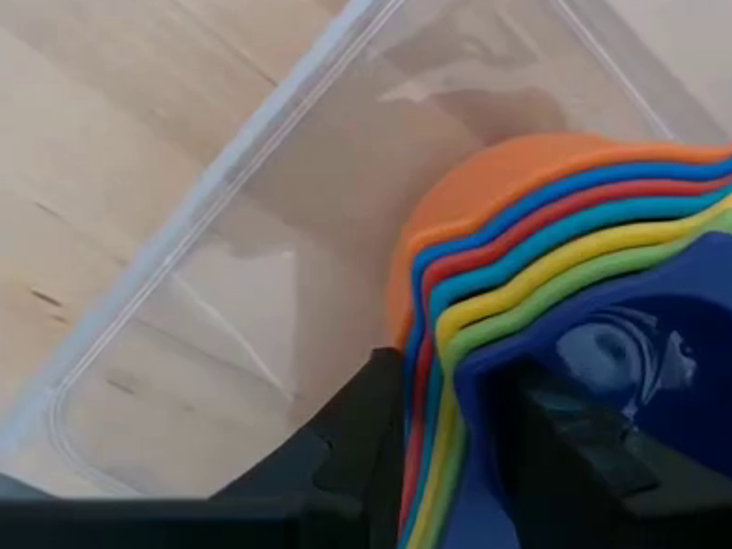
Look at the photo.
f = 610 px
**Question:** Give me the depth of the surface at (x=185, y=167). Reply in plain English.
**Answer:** Maybe 6 inches.

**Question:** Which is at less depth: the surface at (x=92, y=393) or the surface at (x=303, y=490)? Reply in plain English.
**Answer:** It looks like the surface at (x=303, y=490) is nearer.

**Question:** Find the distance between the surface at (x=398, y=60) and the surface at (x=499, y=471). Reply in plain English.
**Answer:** Around 4 inches, point to point.

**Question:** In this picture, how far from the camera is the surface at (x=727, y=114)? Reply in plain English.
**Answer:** Its depth is about 6 inches.

